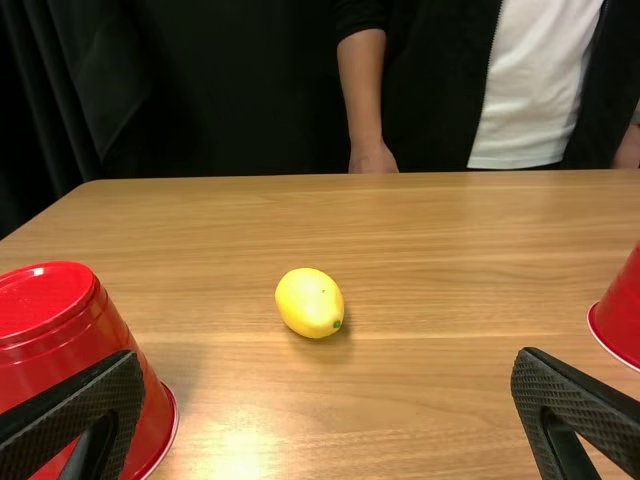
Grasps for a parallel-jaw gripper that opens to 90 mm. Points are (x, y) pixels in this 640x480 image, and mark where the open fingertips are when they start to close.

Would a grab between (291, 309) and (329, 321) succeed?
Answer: No

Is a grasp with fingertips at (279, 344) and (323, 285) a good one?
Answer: Yes

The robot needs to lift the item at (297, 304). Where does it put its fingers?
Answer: [[263, 328], [354, 300]]

